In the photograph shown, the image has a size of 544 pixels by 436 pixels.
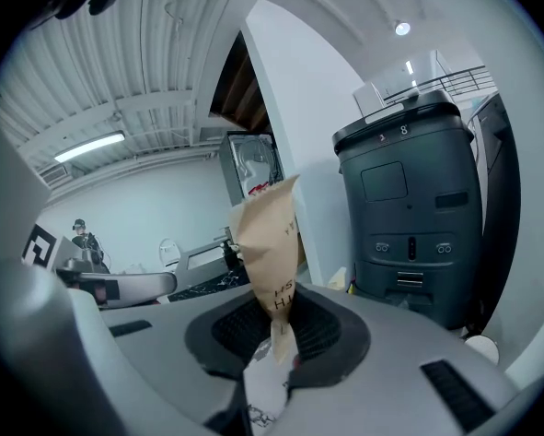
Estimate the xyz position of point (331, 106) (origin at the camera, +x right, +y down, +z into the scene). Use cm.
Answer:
(46.9, -89.3, 86.3)

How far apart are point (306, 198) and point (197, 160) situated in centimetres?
311.2

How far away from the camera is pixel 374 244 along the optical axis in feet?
1.582

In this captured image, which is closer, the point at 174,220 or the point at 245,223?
the point at 245,223

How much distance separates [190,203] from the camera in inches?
106.84

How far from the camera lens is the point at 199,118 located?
68.77 inches

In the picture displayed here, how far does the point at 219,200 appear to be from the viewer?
119.06 inches

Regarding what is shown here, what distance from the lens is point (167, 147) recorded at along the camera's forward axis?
2.349 meters

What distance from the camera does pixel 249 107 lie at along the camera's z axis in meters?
1.686

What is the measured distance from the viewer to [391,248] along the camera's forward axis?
42.0 centimetres

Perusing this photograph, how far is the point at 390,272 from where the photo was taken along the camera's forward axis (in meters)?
0.433

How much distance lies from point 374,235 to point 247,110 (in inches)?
88.37

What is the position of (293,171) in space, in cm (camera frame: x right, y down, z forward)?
(10.2, -22.5, 65.1)

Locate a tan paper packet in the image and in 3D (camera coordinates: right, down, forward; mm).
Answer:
(270, 244), at (-1, 14, 74)

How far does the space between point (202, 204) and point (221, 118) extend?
1750 millimetres

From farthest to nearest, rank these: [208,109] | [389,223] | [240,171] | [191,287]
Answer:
1. [208,109]
2. [240,171]
3. [191,287]
4. [389,223]

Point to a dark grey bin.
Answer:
(413,217)

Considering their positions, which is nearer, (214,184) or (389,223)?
(389,223)

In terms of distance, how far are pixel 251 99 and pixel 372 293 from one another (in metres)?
2.344
